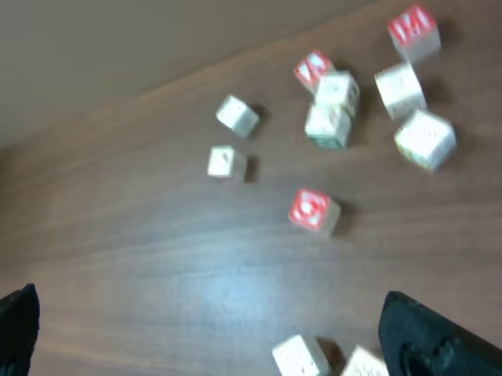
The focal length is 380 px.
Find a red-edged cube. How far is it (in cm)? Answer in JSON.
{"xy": [315, 210], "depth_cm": 32.8}
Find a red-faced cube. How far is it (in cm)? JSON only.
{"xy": [415, 34], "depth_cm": 33.1}
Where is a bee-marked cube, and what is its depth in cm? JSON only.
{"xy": [426, 135], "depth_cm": 29.7}
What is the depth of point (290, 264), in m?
0.355
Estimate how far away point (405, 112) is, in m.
0.334
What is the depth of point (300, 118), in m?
0.408
